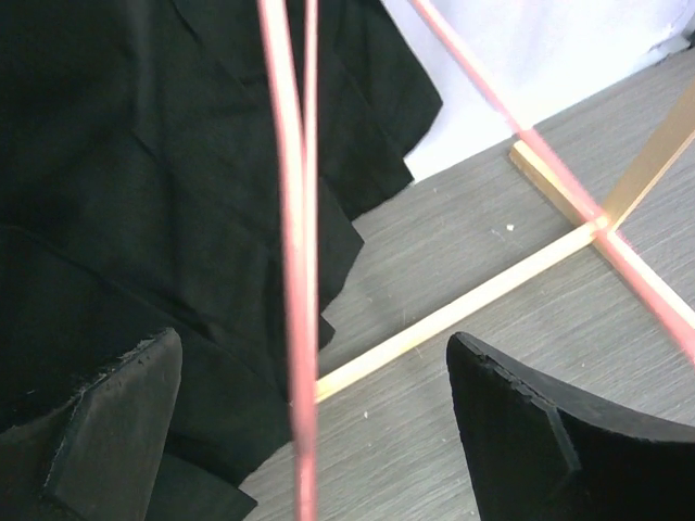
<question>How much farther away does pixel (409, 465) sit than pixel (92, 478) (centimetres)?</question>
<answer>35.4</answer>
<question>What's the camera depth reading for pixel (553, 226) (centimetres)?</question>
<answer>53.8</answer>
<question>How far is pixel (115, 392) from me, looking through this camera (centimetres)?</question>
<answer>9.4</answer>
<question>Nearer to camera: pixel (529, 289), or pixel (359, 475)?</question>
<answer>pixel (359, 475)</answer>
